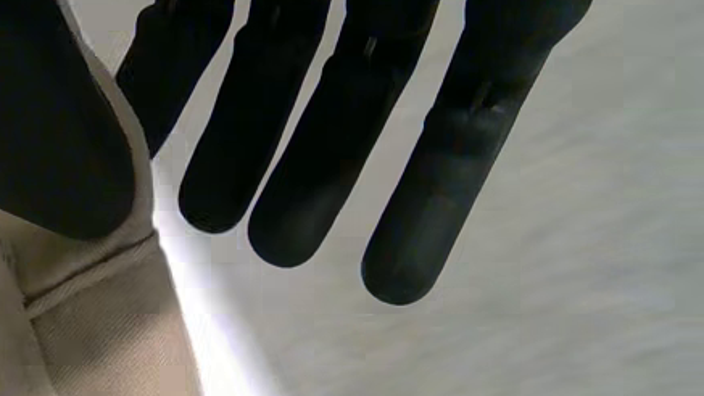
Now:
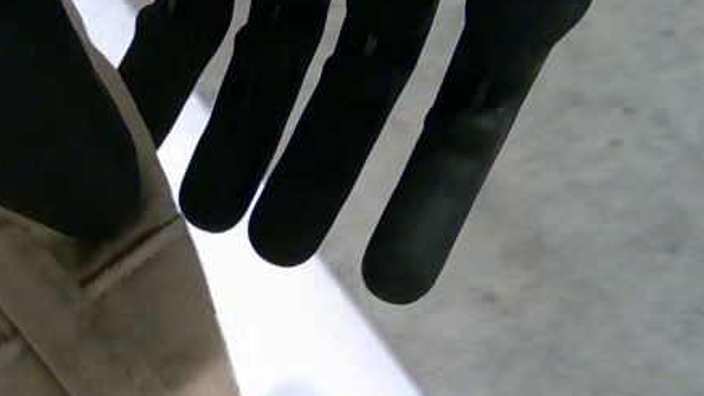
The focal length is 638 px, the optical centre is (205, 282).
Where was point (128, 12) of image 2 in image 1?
hidden
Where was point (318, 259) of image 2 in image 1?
[211, 284]
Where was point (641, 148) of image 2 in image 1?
[489, 229]
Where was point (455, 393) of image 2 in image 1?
out of view
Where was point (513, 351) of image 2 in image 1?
[367, 388]
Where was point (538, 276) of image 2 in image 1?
[395, 326]
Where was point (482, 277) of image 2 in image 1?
[348, 320]
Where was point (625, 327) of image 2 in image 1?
[460, 380]
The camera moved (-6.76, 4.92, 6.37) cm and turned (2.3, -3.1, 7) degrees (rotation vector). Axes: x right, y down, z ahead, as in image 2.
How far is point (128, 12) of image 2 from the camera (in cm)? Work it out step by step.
In image 1: hidden, so can't triangulate
Depth ≈ 65.9 cm
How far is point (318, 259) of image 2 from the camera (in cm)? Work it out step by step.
In image 1: (211, 284)
Lens distortion: small
Without the rotation = (211, 284) rotated by (-2.3, 3.1, -7) degrees = (247, 307)
Parallax in x = 247 − 318 = -71 px
Pixels from centre = 247 − 205 = 42 px
Depth = (focal length × move right − pixels from centre × move ahead) / parallax = (638 × (-6.76) − 42 × 6.37) / (-71) = (-4312.88 − 267.54) / (-71) = -4580.42 / (-71) = 64.5 cm
